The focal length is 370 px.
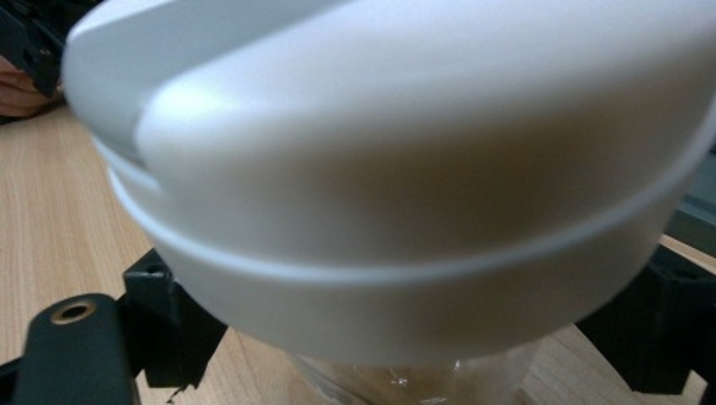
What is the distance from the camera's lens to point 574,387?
0.111 m

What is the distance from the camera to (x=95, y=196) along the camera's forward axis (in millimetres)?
216

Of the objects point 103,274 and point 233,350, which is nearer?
point 233,350

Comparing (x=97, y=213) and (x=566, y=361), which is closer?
(x=566, y=361)

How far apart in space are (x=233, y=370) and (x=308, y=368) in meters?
0.041

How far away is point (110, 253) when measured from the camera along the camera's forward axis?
180mm

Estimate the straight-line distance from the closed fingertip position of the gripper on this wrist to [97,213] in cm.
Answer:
18.0

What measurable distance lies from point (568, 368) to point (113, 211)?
0.225 meters

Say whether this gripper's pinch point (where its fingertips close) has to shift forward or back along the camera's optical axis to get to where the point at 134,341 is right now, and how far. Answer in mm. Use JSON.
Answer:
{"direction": "back", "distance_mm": 46}

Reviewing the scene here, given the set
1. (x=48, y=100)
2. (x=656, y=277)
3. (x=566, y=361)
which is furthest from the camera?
(x=48, y=100)

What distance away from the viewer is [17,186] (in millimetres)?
236

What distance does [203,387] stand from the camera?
127 millimetres

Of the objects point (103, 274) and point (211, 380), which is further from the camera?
point (103, 274)

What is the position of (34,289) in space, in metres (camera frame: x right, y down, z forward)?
(-0.151, 0.041, 0.171)

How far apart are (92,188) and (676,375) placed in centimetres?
27.2

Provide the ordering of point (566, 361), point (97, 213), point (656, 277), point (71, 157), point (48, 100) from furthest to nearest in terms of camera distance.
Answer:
1. point (48, 100)
2. point (71, 157)
3. point (97, 213)
4. point (566, 361)
5. point (656, 277)

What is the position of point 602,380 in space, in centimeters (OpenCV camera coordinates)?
(7.5, 5.4, 11.1)

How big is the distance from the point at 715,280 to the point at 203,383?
0.465ft

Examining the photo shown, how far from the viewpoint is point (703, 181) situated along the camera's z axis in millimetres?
137

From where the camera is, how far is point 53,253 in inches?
7.33

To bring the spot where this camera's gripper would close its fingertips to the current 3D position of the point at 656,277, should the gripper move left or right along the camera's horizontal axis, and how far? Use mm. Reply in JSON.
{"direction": "right", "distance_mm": 43}

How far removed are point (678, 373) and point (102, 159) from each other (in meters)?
0.297

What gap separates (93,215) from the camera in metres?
0.203

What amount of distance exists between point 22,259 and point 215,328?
0.179 meters

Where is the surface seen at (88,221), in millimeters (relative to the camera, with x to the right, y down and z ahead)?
(-148, 11, 200)

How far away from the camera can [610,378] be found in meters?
0.111

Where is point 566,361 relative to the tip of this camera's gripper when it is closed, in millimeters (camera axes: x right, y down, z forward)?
(58, 44, 4)
